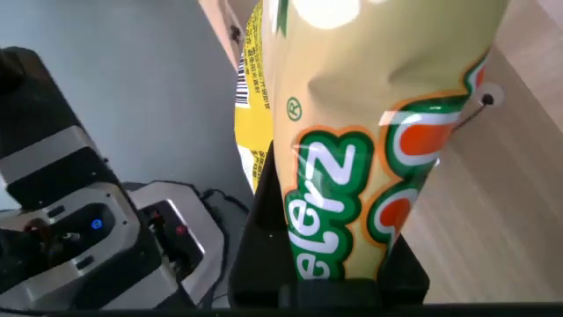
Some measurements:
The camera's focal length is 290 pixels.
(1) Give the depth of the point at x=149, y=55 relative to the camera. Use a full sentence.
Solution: The range from the camera to the point at x=149, y=55 is 1.37 m.
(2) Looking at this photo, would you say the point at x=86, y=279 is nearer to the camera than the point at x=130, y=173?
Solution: yes
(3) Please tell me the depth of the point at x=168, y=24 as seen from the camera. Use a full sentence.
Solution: The photo places the point at x=168, y=24 at a depth of 1.41 m.
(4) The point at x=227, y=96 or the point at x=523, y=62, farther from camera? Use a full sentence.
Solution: Of the pair the point at x=227, y=96 and the point at x=523, y=62, the one farther out is the point at x=227, y=96.
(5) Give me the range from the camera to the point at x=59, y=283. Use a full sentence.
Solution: The camera sees the point at x=59, y=283 at a depth of 0.44 m.
